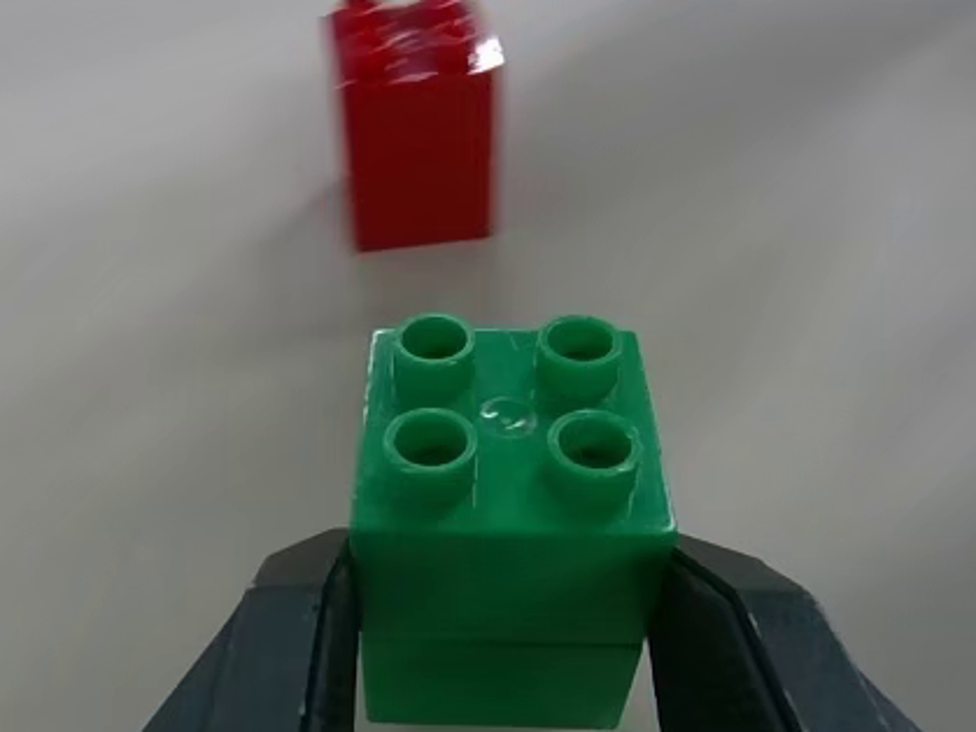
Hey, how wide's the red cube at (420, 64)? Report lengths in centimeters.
The true width of the red cube at (420, 64) is 3 cm.
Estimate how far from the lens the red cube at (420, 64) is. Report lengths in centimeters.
Judging by eye, the red cube at (420, 64) is 19 cm from the camera.
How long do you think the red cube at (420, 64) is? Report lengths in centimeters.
In real life, the red cube at (420, 64) is about 5 cm long.
